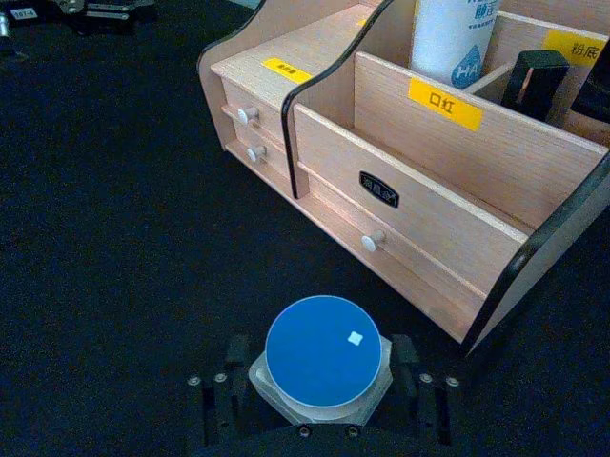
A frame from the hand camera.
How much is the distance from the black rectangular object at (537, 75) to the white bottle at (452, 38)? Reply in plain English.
Just about 51 mm.
